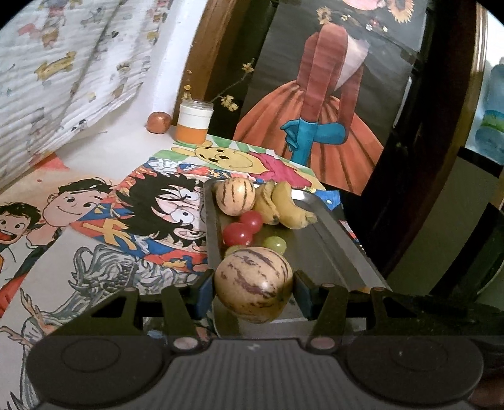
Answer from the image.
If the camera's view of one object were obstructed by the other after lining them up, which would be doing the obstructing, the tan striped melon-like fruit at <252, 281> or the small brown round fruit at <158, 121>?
The tan striped melon-like fruit.
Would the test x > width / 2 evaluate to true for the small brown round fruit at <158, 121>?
No.
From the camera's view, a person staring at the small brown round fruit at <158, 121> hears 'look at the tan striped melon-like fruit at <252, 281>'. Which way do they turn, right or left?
Right.
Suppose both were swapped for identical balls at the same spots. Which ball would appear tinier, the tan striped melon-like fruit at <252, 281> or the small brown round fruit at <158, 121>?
The small brown round fruit.
